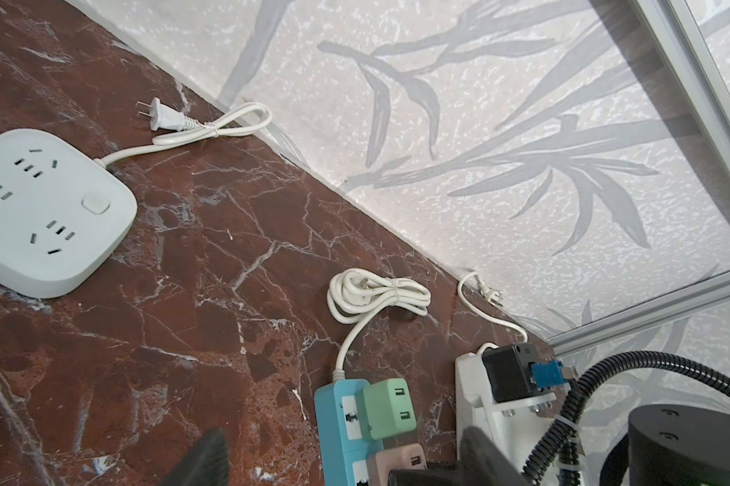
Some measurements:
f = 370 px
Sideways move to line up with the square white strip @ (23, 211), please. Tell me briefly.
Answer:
0.210 m left, roughly.
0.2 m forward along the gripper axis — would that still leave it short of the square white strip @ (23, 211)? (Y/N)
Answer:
N.
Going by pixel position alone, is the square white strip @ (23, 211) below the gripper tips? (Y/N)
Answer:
N.
